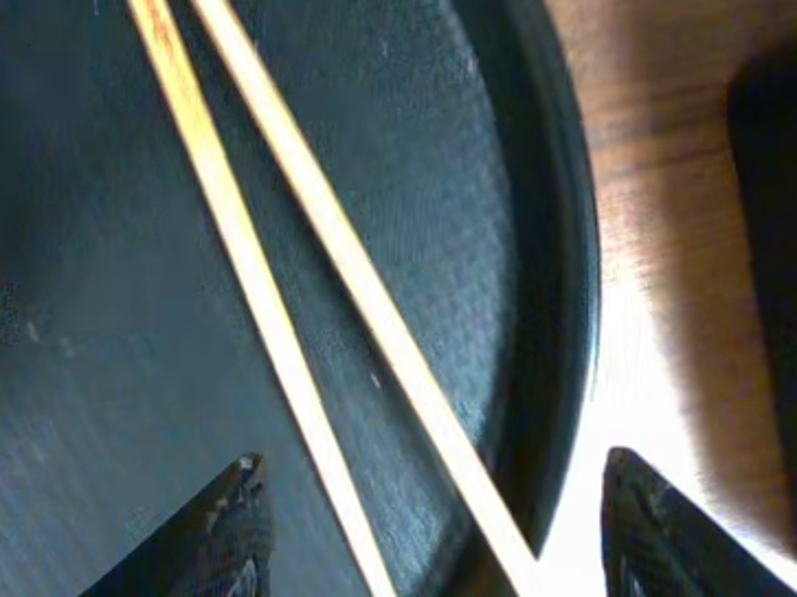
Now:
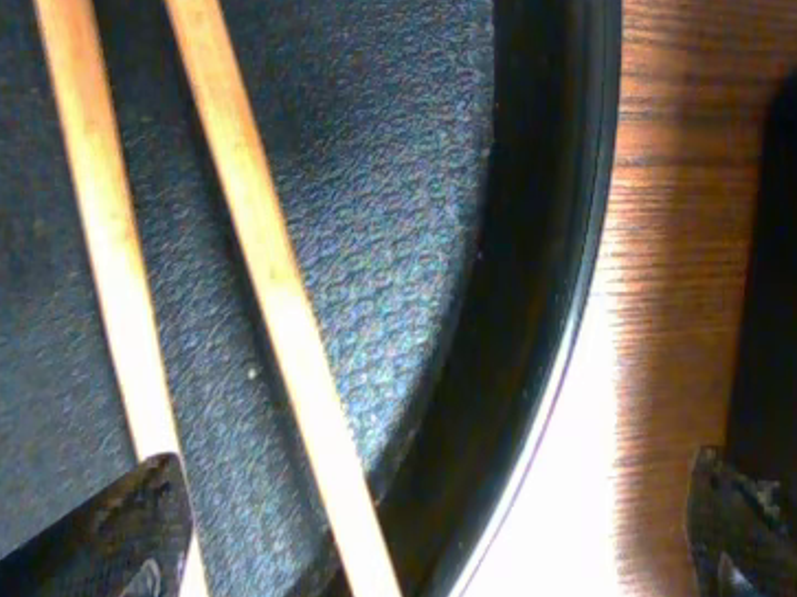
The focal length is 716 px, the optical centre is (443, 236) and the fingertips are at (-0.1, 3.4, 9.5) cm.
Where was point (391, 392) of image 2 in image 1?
[479, 378]
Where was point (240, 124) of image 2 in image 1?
[332, 209]
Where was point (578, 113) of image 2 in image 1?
[561, 147]
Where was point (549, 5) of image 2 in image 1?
[520, 78]
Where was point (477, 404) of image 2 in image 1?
[546, 377]
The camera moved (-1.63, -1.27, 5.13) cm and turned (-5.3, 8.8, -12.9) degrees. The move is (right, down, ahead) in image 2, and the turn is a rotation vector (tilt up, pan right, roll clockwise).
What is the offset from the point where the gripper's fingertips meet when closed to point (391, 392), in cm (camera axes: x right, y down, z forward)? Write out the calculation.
Match in image 1: (479, 378)
Lens distortion: small
With the camera's turn undone = (479, 378) rotated by (5.3, -8.8, 12.9) degrees = (345, 303)
Disparity in y = 303 − 392 = -89 px
Pixels from centre = 303 − 236 = 67 px
Depth = (focal length × move down − pixels from centre × move ahead) ÷ disparity = (716 × (-1.27) − 67 × 5.13) ÷ (-89) = (-909.32 − 343.71) ÷ (-89) = -1253.03 ÷ (-89) = 14.1 cm
Right of the camera = (x − centre x) × depth ÷ focal length = (391 − 443) × 14.1 ÷ 716 = -1.0 cm
Down from the camera = (y − centre y) × depth ÷ focal length = (392 − 236) × 14.1 ÷ 716 = 3.1 cm
Offset = (right, down, depth) − fingertips = (-1.0, 3.1, 14.1) − (-0.1, 3.4, 9.5) = (-0.9, -0.3, 4.6) cm
Between the fingers? no
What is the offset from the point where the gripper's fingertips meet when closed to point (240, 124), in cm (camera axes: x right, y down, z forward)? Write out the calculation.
Match in image 1: (332, 209)
Lens distortion: small, but there's too little parallax to triangulate reliably
Depth by eye ≈ 11.7 cm
Right of the camera = (x − centre x) × depth ÷ focal length = (240 − 443) × 11.7 ÷ 716 = -3.3 cm
Down from the camera = (y − centre y) × depth ÷ focal length = (124 − 236) × 11.7 ÷ 716 = -1.8 cm
Offset = (right, down, depth) − fingertips = (-3.3, -1.8, 11.7) − (-0.1, 3.4, 9.5) = (-3.2, -5.2, 2.2) cm
Between the fingers? no
